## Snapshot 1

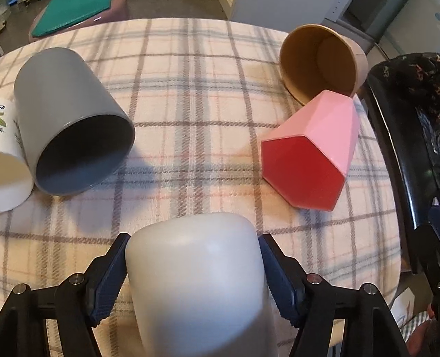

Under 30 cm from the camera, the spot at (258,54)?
yep
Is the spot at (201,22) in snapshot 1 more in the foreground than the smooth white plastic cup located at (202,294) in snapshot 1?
nope
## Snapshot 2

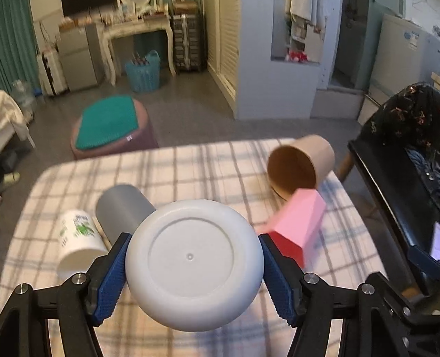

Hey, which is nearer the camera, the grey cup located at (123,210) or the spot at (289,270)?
The spot at (289,270) is in front.
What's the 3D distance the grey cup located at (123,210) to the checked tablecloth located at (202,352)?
My estimate is 17.9 cm.
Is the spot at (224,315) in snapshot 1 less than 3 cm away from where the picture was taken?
nope
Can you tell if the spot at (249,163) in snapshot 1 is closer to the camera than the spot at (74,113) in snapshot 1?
nope
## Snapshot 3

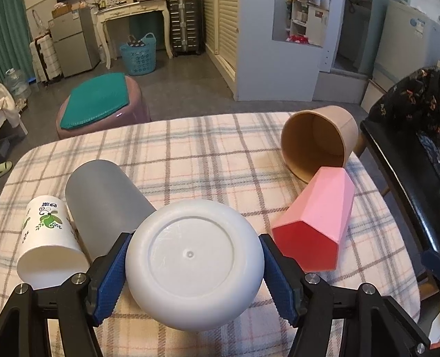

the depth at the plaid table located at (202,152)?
27.4 cm.
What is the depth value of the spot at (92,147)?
It's about 27.9 cm away.
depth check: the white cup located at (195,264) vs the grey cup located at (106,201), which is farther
That would be the grey cup.
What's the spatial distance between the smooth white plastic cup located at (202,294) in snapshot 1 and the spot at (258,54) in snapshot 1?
24.9 cm
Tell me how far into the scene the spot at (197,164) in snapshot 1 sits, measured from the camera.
Looks like 15.8 cm.
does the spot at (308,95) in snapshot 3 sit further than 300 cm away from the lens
nope
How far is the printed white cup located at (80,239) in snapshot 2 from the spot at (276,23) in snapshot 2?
Best guess: 138.3 cm.
